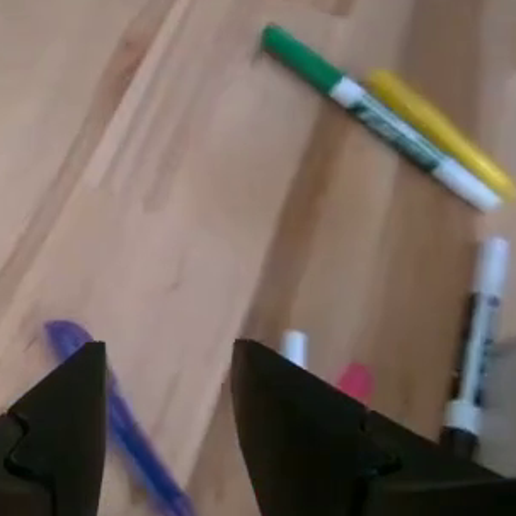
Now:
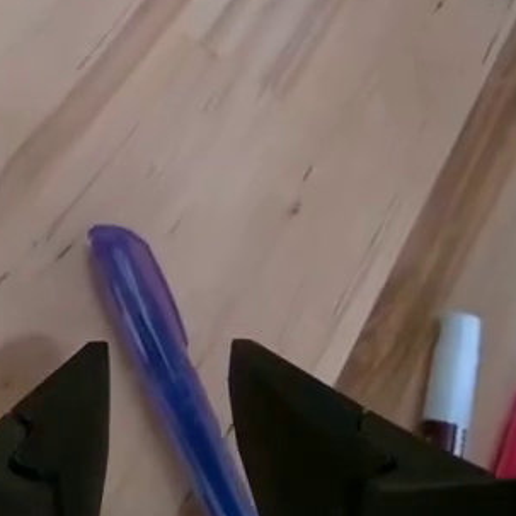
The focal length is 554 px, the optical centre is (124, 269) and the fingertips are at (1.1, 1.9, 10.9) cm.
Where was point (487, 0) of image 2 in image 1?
[289, 116]
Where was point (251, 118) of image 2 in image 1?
[139, 231]
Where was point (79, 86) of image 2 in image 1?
[25, 232]
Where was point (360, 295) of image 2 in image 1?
[226, 335]
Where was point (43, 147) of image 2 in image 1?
[9, 277]
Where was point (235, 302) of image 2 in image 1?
[145, 357]
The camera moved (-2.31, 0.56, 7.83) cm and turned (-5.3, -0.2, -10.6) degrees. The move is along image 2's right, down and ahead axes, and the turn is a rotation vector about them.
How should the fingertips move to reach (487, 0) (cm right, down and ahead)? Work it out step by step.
In image 1: (289, 116)
Lens distortion: small
With the camera's turn undone = (289, 116) rotated by (5.3, 0.2, 10.6) degrees = (327, 94)
Shift in x = 327 - 487 = -160 px
Pixels from centre = 327 - 124 = 203 px
Depth = (focal length × move right - pixels from centre × move ahead) / shift = (554 × (-2.31) - 203 × 7.83) / (-160) = (-1279.74 - 1589.49) / (-160) = -2869.23 / (-160) = 17.9 cm
Right of the camera ≈ 11.9 cm
Down from the camera ≈ -8.8 cm
From the fingertips = (right, down, depth) - fingertips = (11.9, -8.8, 17.9) - (1.1, 1.9, 10.9) = (10.8, -10.7, 7.0) cm
If I closed now, would that point be between the fingertips? no
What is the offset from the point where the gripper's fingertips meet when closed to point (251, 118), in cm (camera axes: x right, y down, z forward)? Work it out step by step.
In image 1: (139, 231)
Lens distortion: small
With the camera's turn undone = (139, 231) rotated by (5.3, 0.2, 10.6) degrees = (153, 183)
Shift in x = 153 - 251 = -98 px
Pixels from centre = 153 - 124 = 29 px
Depth = (focal length × move right - pixels from centre × move ahead) / shift = (554 × (-2.31) - 29 × 7.83) / (-98) = (-1279.74 - 227.07) / (-98) = -1506.81 / (-98) = 15.4 cm
Right of the camera = (x - centre x) × depth / focal length = (251 - 124) × 15.4 / 554 = 3.5 cm
Down from the camera = (y - centre y) × depth / focal length = (118 - 269) × 15.4 / 554 = -4.2 cm
From the fingertips = (right, down, depth) - fingertips = (3.5, -4.2, 15.4) - (1.1, 1.9, 10.9) = (2.4, -6.1, 4.5) cm
If I closed now, would that point be between the fingertips? no
